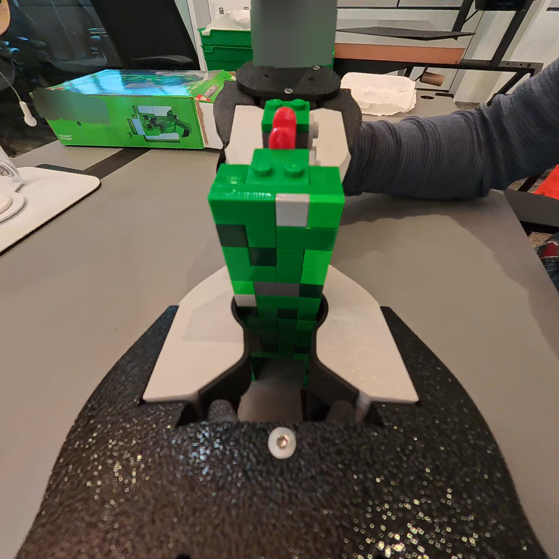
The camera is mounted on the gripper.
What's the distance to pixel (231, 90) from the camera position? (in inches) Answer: Around 6.2 in.
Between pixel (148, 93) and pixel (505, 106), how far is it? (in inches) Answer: Around 18.5 in.
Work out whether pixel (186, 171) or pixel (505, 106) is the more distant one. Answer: Pixel (186, 171).
